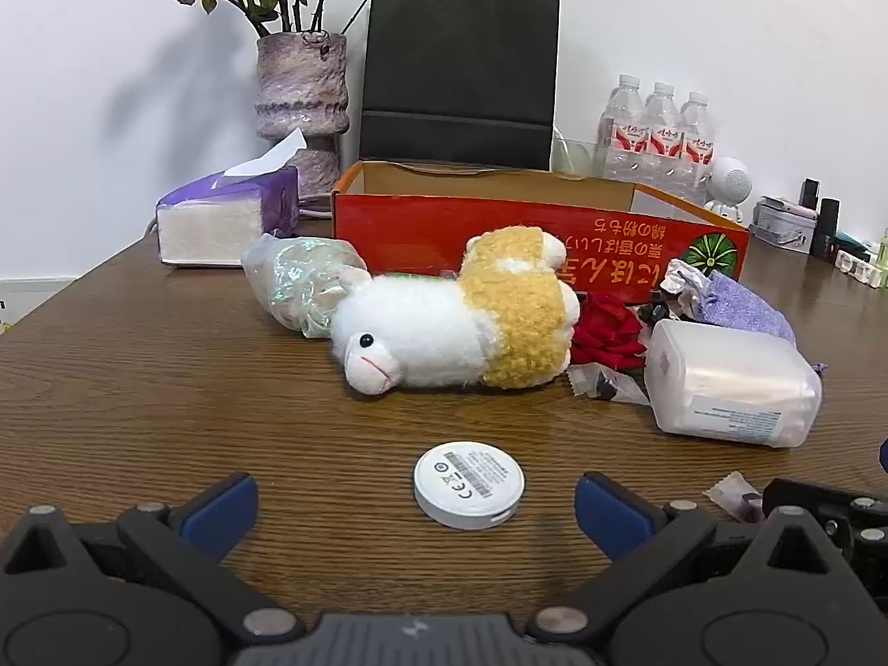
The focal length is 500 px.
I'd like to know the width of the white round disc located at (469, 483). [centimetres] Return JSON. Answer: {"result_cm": 4.1}
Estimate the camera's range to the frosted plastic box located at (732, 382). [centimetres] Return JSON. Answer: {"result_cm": 19.7}
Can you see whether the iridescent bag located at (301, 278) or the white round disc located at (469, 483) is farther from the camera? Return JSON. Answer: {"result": "iridescent bag"}
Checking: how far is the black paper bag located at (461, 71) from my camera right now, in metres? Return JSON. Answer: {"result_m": 0.580}
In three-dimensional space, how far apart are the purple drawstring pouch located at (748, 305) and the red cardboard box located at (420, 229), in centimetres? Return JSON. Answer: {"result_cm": 23.9}
